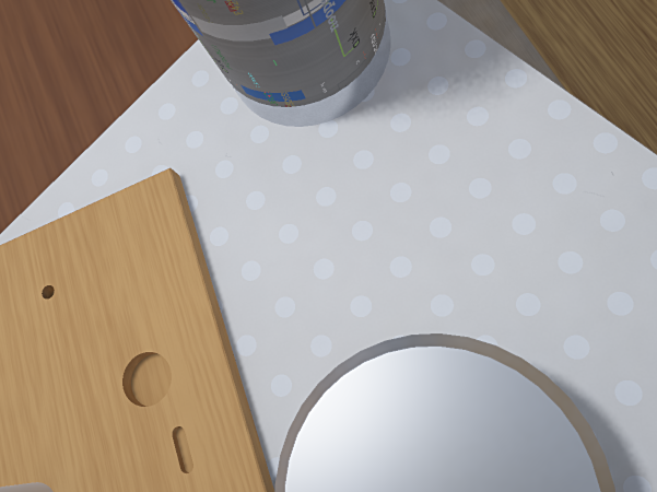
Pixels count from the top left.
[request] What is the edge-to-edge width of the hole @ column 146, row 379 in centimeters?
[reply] 1.8 centimeters
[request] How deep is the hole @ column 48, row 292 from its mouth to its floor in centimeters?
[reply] 0.6 centimeters
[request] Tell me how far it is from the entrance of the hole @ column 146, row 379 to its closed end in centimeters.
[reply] 0.6 centimeters
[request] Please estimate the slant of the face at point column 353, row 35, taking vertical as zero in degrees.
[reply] 0 deg
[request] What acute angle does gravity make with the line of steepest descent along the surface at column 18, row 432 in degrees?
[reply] 90 deg
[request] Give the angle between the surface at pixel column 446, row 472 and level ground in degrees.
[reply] 0 deg
